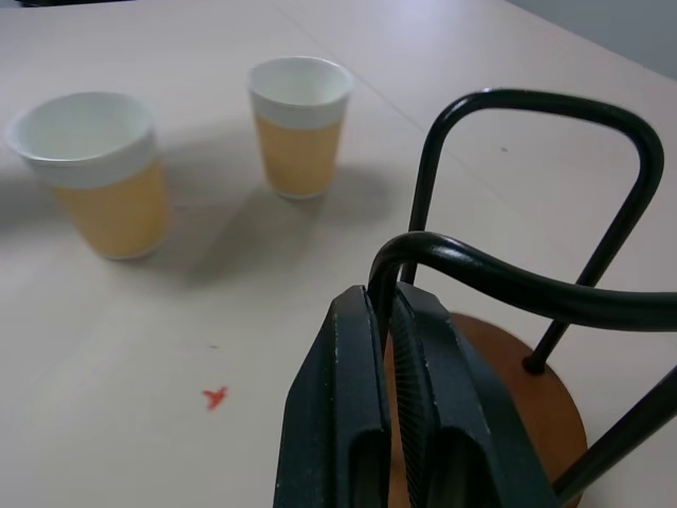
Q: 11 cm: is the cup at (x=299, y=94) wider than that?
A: No
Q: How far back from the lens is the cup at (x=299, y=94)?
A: 31.6 cm
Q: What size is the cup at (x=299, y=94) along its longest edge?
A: 10.5 cm
